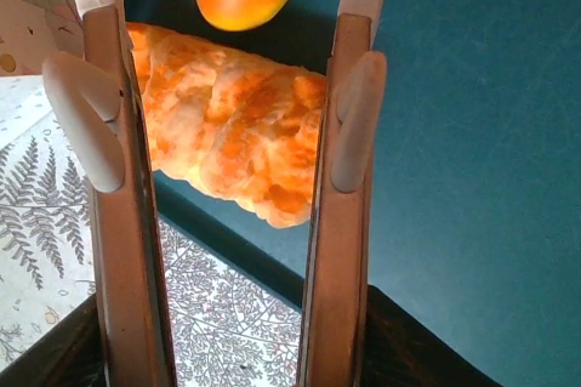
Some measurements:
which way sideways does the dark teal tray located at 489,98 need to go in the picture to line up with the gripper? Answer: left
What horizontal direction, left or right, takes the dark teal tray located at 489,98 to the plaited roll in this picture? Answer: left
